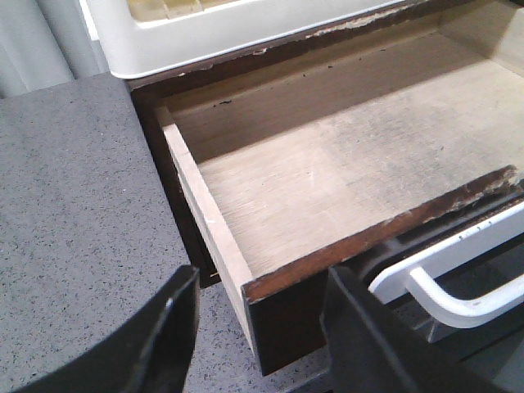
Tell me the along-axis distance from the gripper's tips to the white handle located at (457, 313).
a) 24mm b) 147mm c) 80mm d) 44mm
d
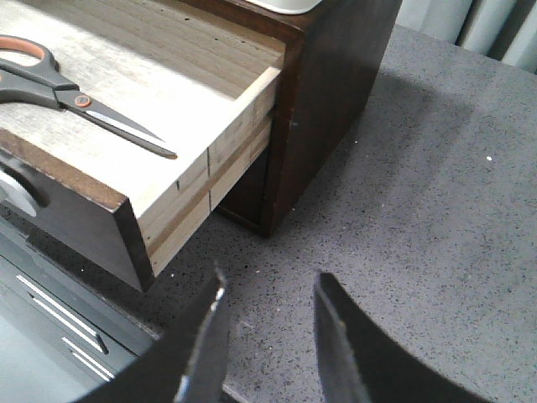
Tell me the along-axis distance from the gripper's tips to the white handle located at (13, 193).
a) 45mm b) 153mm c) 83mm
c
